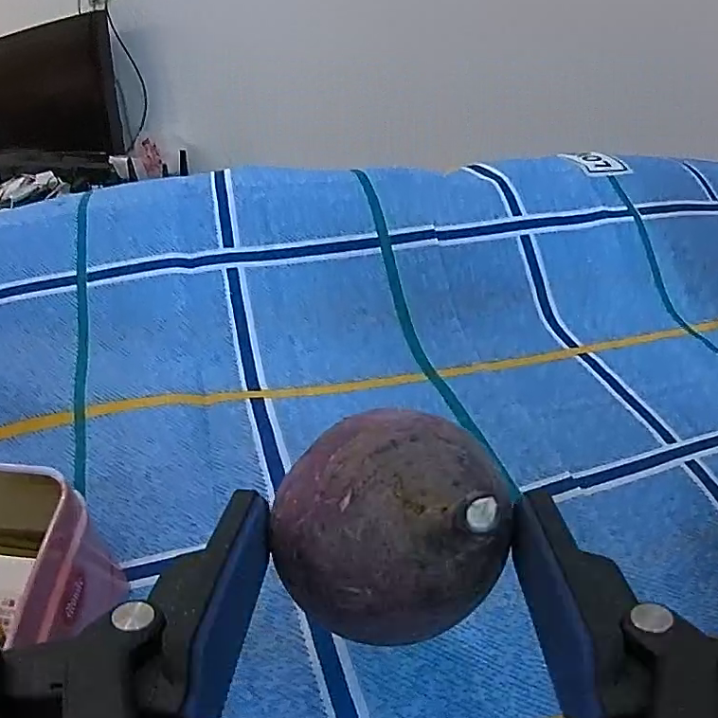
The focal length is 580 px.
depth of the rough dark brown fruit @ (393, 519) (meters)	0.099
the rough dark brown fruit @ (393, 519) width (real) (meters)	0.047
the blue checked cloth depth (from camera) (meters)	0.259
